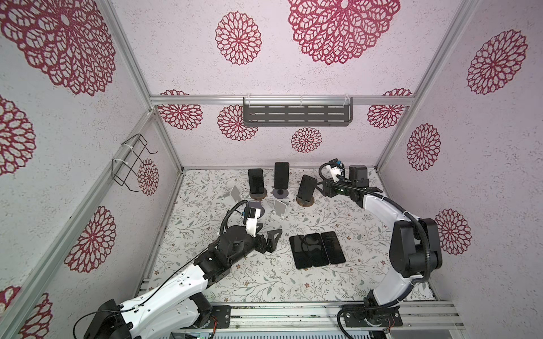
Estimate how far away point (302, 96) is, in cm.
94.2
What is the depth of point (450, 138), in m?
0.792
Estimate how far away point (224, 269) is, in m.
0.571
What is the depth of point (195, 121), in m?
1.046
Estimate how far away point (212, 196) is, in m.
1.112
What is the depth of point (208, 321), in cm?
73.3
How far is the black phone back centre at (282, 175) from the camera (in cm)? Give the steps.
Endpoints: (282, 161), (282, 189)
True size ≈ 14.2 cm
Size in the image = 189 − 161 = 28 px
Focal length ≈ 210 px
Depth = focal length × true size / size in the image = 210 × 14.2 / 28 = 106.5 cm
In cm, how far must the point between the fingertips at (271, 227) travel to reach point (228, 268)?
22.9
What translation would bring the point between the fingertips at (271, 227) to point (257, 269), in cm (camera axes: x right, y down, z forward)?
-5.7, 19.5, 11.0
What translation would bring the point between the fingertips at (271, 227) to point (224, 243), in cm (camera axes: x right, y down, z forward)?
-12.4, 0.2, -20.4
